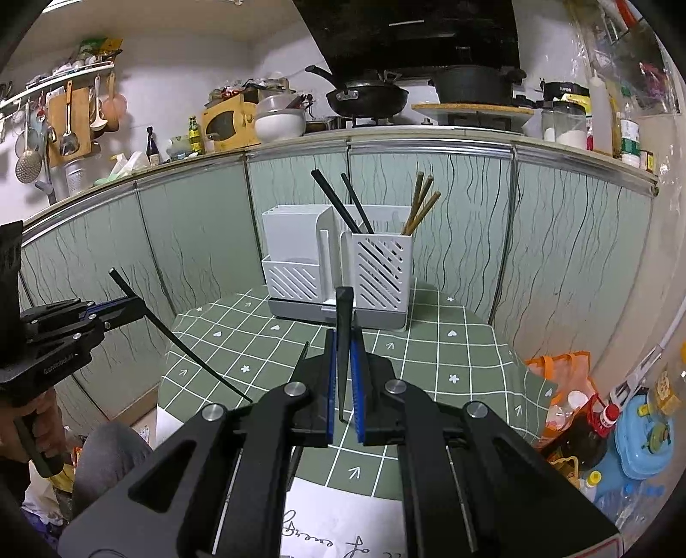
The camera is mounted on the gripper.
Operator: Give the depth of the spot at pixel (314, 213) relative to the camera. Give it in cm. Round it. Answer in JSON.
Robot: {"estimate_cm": 38}
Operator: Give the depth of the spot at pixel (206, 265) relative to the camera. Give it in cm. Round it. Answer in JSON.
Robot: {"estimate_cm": 86}
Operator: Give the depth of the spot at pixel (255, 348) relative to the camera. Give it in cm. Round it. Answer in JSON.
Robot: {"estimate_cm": 39}
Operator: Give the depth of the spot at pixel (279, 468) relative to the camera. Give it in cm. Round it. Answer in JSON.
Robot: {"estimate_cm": 5}
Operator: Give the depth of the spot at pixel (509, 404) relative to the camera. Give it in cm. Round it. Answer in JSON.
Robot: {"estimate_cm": 25}
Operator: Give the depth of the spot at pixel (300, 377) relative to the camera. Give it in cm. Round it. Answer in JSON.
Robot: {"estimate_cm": 9}
